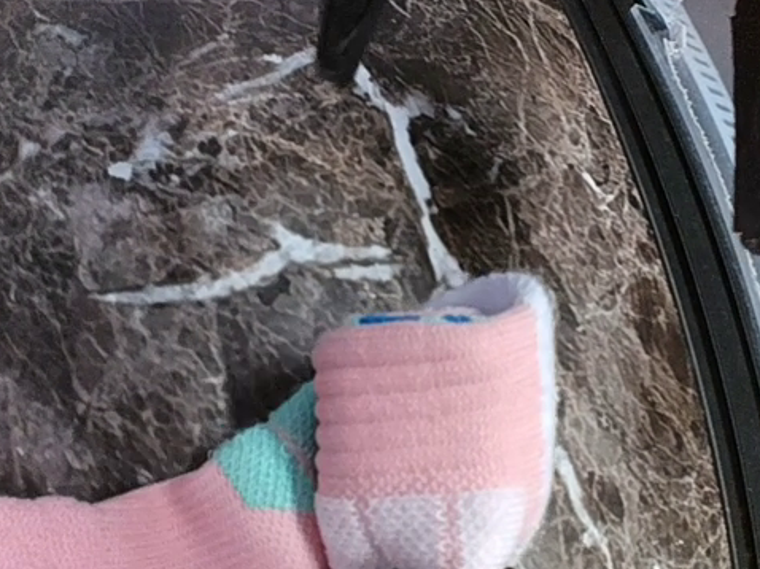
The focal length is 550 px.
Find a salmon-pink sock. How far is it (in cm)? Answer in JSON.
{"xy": [438, 396], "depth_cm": 8.5}
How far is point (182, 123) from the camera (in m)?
0.120
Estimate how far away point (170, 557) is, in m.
0.083
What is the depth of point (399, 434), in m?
0.085
